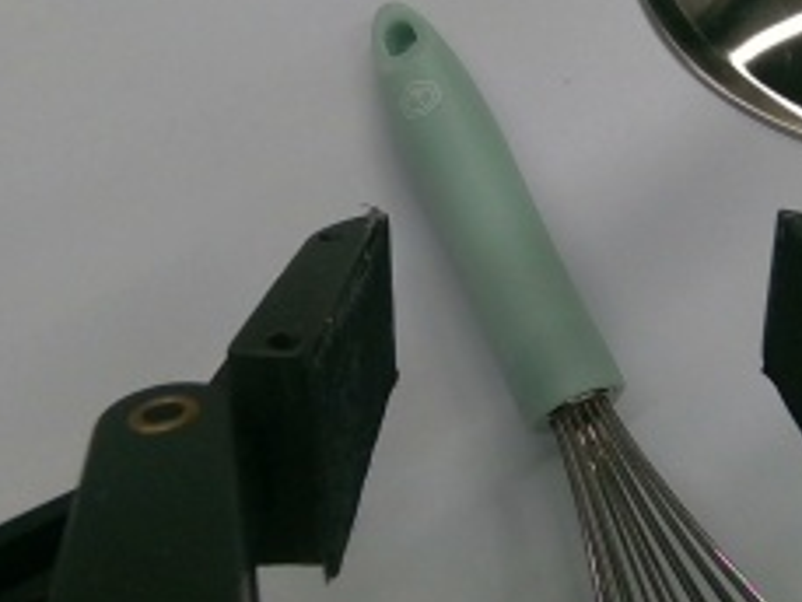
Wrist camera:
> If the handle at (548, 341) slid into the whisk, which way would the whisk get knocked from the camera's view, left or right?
right
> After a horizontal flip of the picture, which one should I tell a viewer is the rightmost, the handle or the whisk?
the handle
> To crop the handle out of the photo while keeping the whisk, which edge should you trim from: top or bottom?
top
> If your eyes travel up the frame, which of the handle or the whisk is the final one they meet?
the handle
